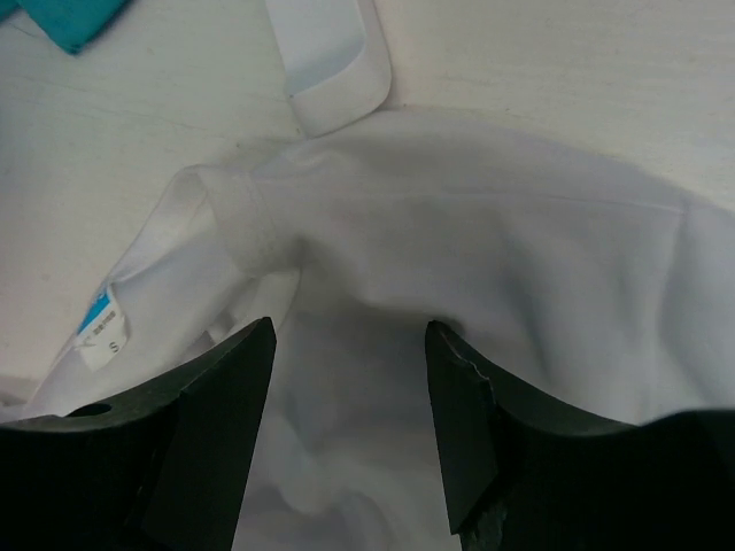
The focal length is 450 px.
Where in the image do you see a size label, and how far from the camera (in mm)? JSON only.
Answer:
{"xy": [106, 333], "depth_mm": 184}

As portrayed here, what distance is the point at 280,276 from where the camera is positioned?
0.543 feet

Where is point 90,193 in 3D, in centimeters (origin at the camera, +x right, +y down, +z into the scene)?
(-11.9, -3.8, 19.0)

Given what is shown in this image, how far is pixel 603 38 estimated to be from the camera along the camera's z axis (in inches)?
5.16

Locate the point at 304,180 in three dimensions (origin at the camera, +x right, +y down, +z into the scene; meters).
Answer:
(-0.022, -0.035, 0.157)

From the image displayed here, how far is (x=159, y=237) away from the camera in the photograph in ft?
0.576

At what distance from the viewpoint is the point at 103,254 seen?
7.51 inches

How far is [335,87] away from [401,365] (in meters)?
0.093

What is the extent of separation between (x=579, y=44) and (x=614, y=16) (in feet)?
0.038

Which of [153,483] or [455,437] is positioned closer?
[153,483]

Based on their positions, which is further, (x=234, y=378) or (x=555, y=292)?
(x=555, y=292)

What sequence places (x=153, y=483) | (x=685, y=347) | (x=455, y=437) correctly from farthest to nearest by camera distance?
(x=685, y=347) → (x=455, y=437) → (x=153, y=483)

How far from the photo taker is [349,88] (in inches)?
5.13

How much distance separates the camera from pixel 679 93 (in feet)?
0.417

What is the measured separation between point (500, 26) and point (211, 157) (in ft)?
0.364

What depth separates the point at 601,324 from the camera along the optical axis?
0.137m

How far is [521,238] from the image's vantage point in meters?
0.141

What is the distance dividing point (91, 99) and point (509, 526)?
213mm
